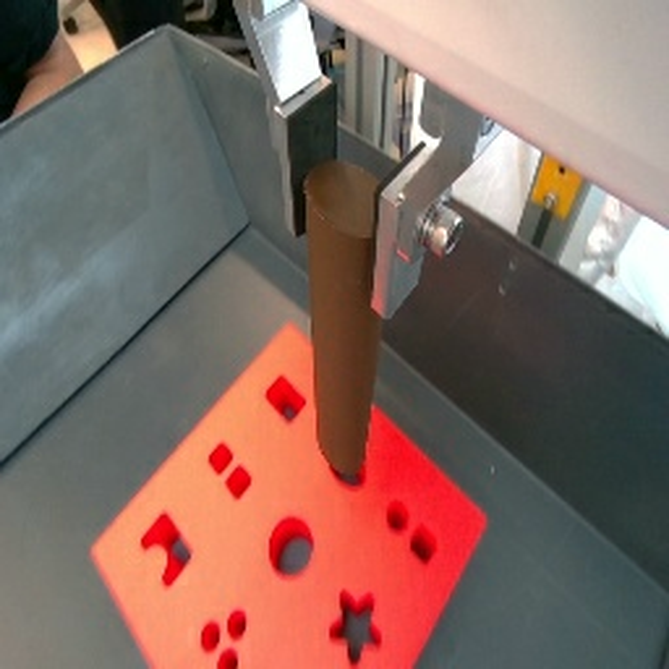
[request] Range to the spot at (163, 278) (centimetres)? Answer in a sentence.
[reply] The camera is separated from the spot at (163, 278) by 49.6 centimetres.
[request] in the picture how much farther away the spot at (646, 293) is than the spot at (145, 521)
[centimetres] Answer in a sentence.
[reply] The distance from the camera to the spot at (646, 293) exceeds that to the spot at (145, 521) by 6.8 centimetres.
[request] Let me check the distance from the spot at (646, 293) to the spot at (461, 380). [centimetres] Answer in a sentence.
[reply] The 3D distance between the spot at (646, 293) and the spot at (461, 380) comes to 19.7 centimetres.
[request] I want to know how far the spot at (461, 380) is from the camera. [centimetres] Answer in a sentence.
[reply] From the viewpoint of this photo, the spot at (461, 380) is 40.7 centimetres away.
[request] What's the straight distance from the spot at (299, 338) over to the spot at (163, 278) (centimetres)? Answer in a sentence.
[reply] The 3D distance between the spot at (299, 338) and the spot at (163, 278) comes to 20.0 centimetres.
